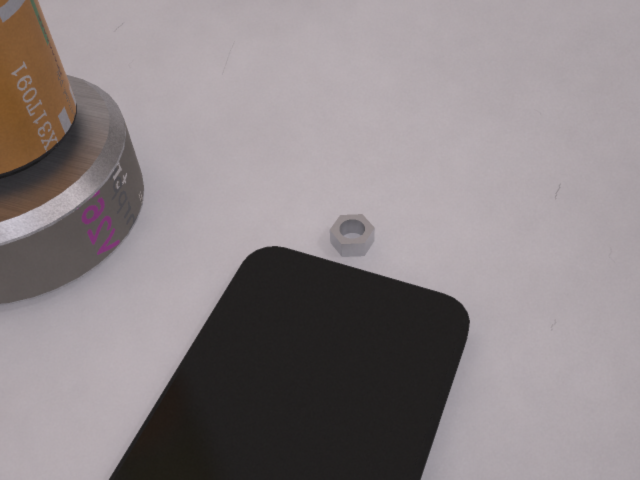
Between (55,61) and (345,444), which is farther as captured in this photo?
(55,61)

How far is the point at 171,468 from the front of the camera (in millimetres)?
183

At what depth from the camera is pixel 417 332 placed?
8.11 inches

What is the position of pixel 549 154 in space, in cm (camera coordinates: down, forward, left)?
(-3.1, 26.4, -8.4)

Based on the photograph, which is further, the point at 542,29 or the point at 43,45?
the point at 542,29

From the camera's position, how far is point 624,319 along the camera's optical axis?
21.5 centimetres

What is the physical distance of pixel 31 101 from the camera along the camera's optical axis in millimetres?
205

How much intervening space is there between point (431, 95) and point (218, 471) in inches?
6.85

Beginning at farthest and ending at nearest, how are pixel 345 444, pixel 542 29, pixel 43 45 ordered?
1. pixel 542 29
2. pixel 43 45
3. pixel 345 444

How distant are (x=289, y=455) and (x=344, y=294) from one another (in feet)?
0.17

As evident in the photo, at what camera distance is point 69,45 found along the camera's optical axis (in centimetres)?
32.6

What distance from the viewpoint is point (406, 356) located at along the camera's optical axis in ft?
0.66

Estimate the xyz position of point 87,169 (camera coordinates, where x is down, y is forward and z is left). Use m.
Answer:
(-0.021, 0.218, 0.071)

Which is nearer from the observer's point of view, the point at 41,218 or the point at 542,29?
the point at 41,218

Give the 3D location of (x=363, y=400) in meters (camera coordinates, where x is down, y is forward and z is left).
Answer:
(0.043, 0.193, -0.012)

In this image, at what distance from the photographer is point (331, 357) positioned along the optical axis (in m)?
0.20

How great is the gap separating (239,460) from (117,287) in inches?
3.08

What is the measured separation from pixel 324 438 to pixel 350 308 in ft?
0.14

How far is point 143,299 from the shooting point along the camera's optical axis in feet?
0.75

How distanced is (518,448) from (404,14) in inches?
8.32

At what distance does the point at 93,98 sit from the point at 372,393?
0.444 feet

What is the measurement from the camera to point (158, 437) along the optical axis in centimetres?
18.8

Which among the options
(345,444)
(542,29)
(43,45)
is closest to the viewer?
(345,444)
